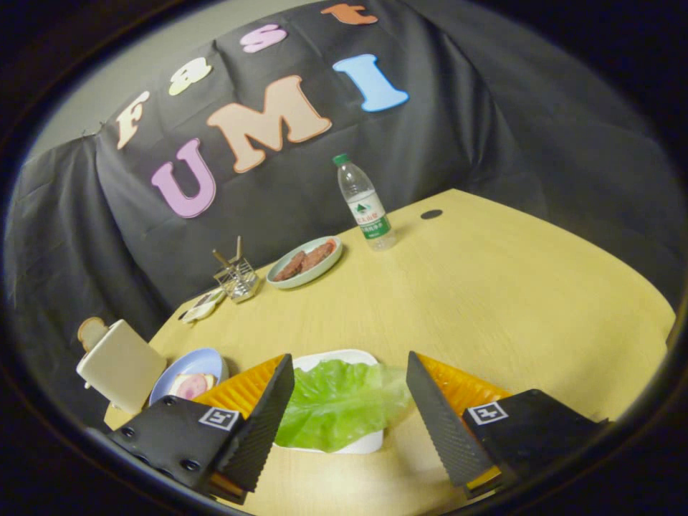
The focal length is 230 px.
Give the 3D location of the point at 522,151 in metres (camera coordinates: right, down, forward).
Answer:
(0.646, -0.462, 0.587)

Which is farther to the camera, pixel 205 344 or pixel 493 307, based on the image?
pixel 205 344

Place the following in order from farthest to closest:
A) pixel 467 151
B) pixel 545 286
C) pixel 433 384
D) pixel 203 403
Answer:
pixel 467 151 > pixel 545 286 > pixel 433 384 > pixel 203 403

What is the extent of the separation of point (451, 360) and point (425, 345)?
3.8 cm

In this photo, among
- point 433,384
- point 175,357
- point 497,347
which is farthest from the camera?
point 175,357

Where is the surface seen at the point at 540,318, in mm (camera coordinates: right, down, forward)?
(194, 67, 166)

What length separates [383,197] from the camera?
770mm

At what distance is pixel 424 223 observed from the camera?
1.722ft

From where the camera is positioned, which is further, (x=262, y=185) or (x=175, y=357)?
(x=262, y=185)

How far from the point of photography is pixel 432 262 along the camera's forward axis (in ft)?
1.182

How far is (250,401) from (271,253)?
2.739 ft

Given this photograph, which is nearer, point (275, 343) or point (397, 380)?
point (397, 380)

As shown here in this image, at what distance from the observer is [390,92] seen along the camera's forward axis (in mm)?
604

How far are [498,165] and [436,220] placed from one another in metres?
0.460

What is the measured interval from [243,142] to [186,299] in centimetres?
81.8

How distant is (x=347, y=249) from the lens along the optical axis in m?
0.595

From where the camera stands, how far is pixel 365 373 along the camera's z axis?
20.1 centimetres

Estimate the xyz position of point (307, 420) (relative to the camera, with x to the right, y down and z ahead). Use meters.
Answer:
(-0.034, 0.164, 0.159)

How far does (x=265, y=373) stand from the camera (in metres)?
0.112

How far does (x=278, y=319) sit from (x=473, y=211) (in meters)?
0.487

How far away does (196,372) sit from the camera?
0.314 metres

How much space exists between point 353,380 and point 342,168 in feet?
1.349

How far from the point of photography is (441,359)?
191 millimetres
